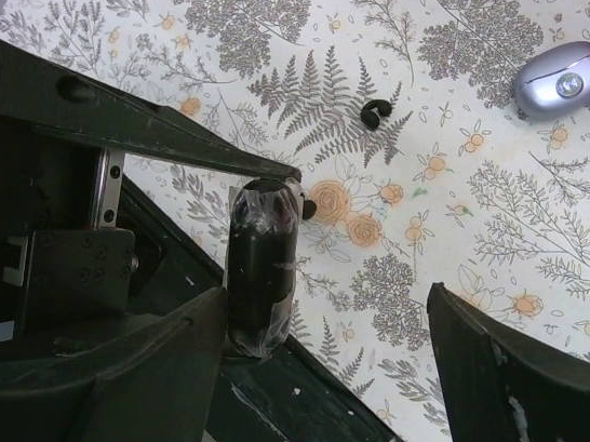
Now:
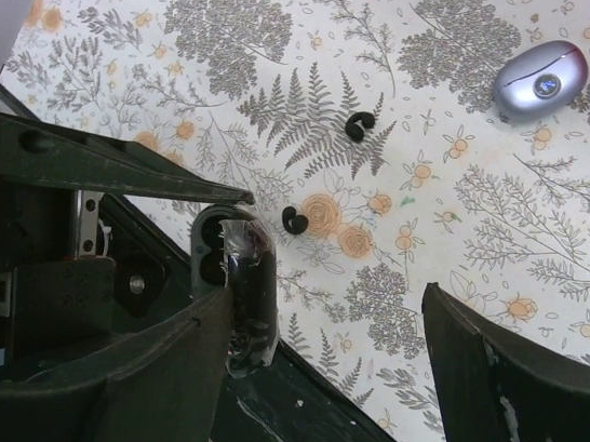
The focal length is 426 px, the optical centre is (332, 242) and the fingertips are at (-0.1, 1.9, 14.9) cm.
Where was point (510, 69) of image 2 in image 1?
[532, 67]
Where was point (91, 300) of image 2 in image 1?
[108, 276]
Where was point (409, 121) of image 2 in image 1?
[425, 112]
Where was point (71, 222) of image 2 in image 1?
[94, 188]
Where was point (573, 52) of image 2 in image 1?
out of view
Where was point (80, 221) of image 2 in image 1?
[103, 188]
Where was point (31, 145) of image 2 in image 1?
[69, 93]
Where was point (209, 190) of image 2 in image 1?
[257, 163]
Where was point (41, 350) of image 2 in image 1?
[54, 326]
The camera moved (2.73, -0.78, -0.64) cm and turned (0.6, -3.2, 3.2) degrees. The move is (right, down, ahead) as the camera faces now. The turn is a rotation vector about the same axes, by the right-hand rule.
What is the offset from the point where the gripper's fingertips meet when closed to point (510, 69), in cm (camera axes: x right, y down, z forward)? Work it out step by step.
Same point in image 1: (532, 67)
Lens distortion: small
Without the rotation = (532, 67) rotated by (-0.6, 3.2, -3.2) degrees = (551, 56)
Parallax in x = 551 - 510 = 41 px
Pixels from centre = 551 - 332 = 219 px
Depth = (focal length × move right - pixels from centre × move ahead) / parallax = (426 × 2.73 - 219 × (-0.64)) / 41 = (1162.98 - (-140.16)) / 41 = 1303.14 / 41 = 31.8 cm
Right of the camera ≈ 13.4 cm
Down from the camera ≈ -13.0 cm
Offset = (right, down, depth) - fingertips = (13.4, -13.0, 31.8) - (-0.1, 1.9, 14.9) = (13.5, -14.9, 16.9) cm
Is that point where the fingertips would close? no
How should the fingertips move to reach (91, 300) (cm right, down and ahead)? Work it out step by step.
Same point in image 1: (108, 276)
Lens distortion: small
Without the rotation = (108, 276) rotated by (-0.6, 3.2, -3.2) degrees = (140, 291)
Parallax in x = 140 - 91 = 49 px
Pixels from centre = 140 - 332 = -192 px
Depth = (focal length × move right - pixels from centre × move ahead) / parallax = (426 × 2.73 - (-192) × (-0.64)) / 49 = (1162.98 - 122.88) / 49 = 1040.1 / 49 = 21.2 cm
Right of the camera = (x - centre x) × depth / focal length = (91 - 332) × 21.2 / 426 = -12.0 cm
Down from the camera = (y - centre y) × depth / focal length = (300 - 242) × 21.2 / 426 = 2.9 cm
Offset = (right, down, depth) - fingertips = (-12.0, 2.9, 21.2) - (-0.1, 1.9, 14.9) = (-11.9, 1.0, 6.3) cm
Is that point where the fingertips would close? no
